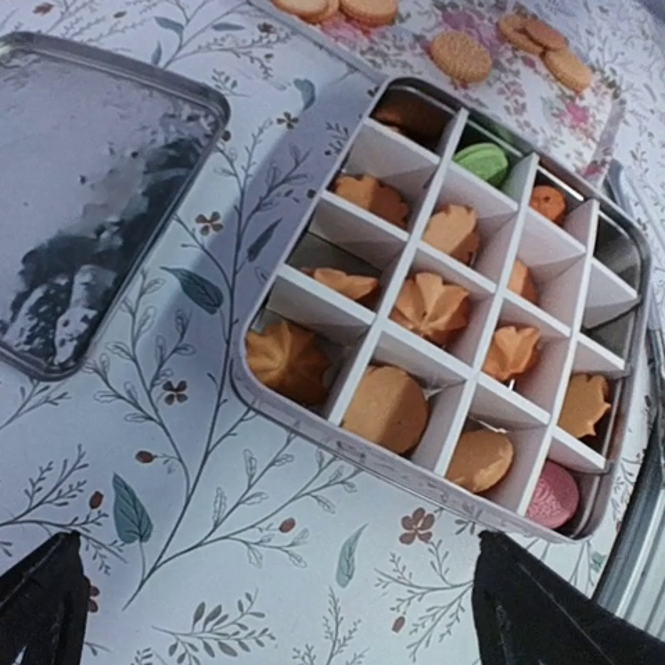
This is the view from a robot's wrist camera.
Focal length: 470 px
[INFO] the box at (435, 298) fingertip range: 0.142 meters
